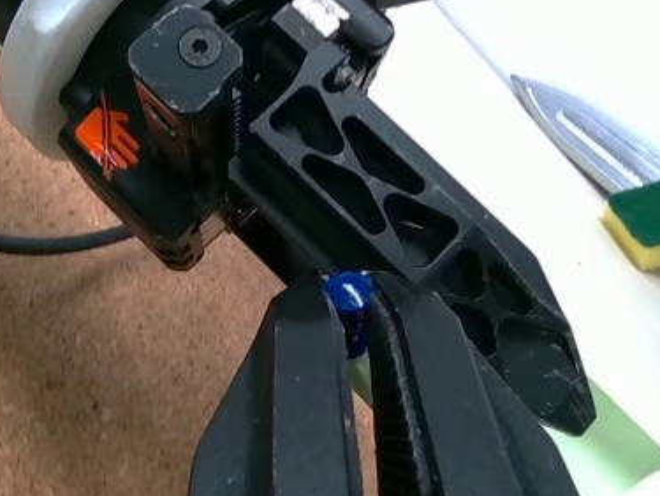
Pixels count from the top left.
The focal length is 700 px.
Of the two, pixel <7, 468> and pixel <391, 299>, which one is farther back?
pixel <7, 468>
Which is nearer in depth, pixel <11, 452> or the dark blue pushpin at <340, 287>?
dark blue pushpin at <340, 287>
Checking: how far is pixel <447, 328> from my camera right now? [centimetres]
8.0
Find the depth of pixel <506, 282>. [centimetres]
11.5
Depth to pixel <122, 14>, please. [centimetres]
11.7
